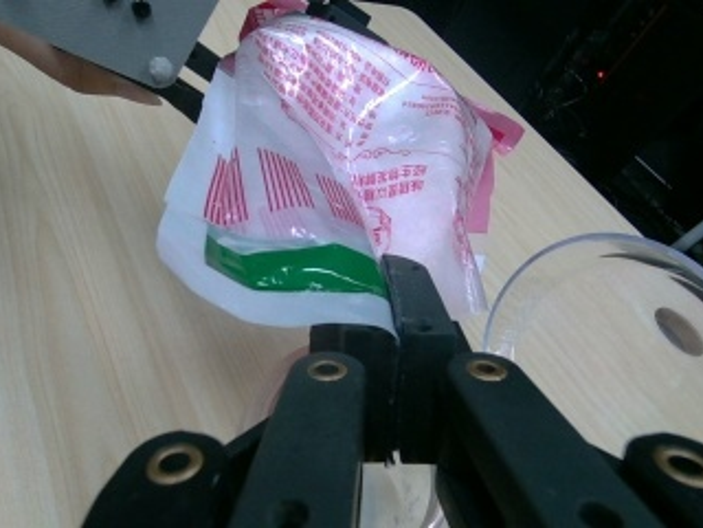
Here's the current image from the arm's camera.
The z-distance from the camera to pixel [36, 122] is 31.7 cm.
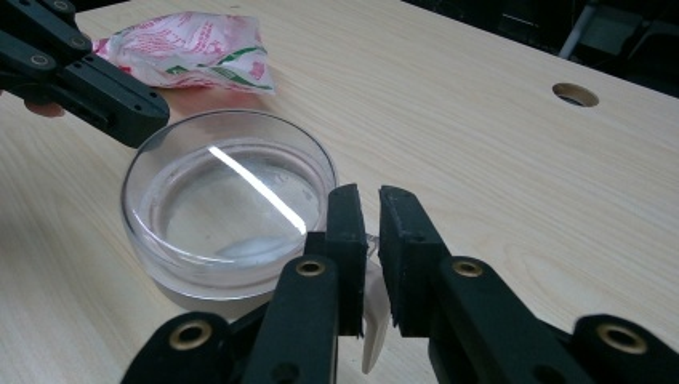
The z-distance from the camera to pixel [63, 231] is 23.1 cm.
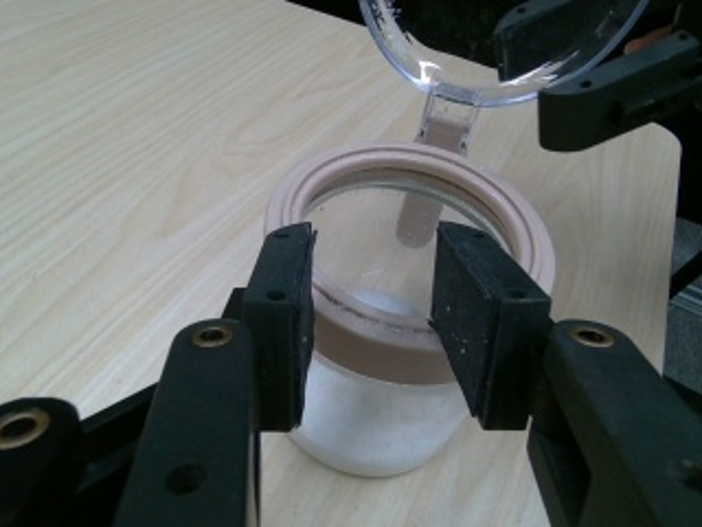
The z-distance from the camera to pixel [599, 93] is 12.8 cm.
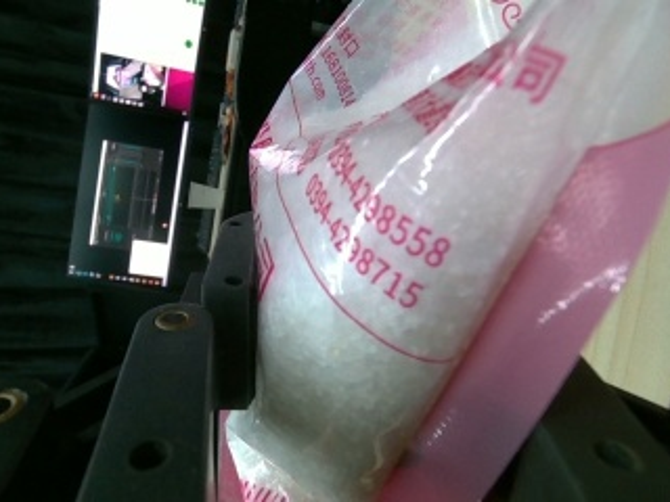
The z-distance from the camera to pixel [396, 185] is 6.4 cm.
